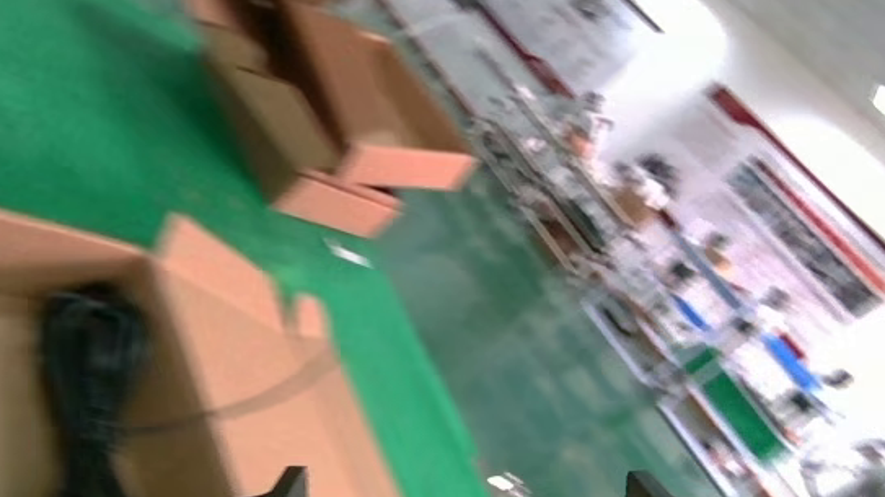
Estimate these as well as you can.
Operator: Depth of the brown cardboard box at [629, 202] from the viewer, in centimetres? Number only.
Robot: 535.1
